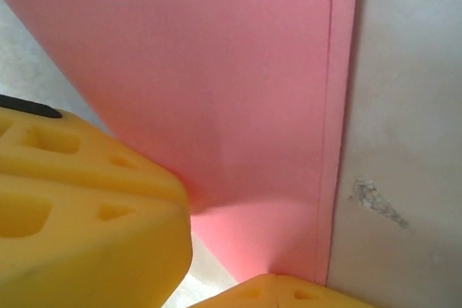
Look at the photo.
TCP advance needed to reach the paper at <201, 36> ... 8 mm
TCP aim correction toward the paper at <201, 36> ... left: 16 mm and up: 61 mm
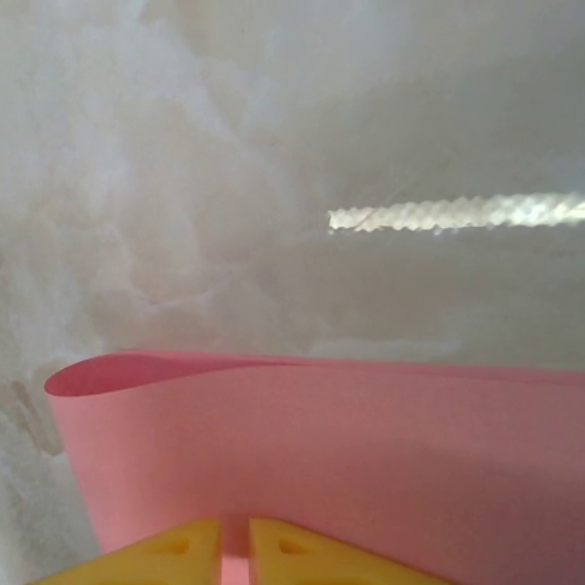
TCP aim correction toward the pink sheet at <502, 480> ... right: 29 mm and up: 32 mm
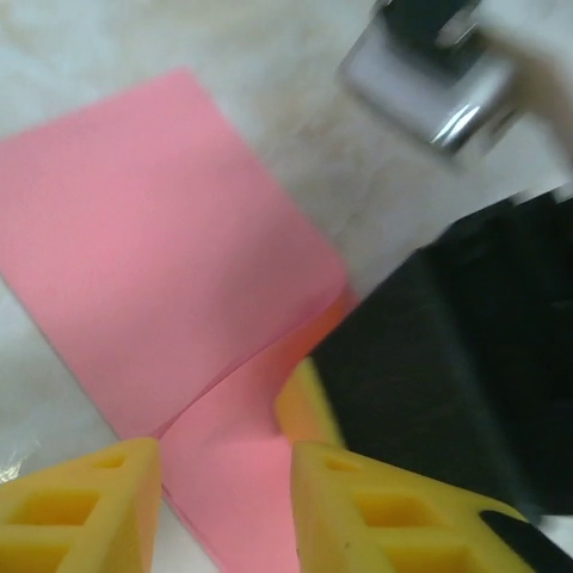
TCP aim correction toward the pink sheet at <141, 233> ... left: 28 mm and up: 21 mm
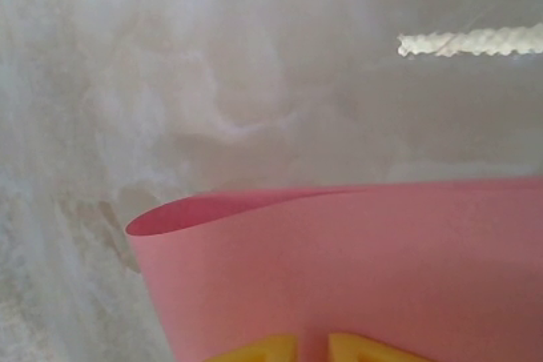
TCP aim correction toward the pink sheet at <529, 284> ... right: 26 mm and up: 31 mm
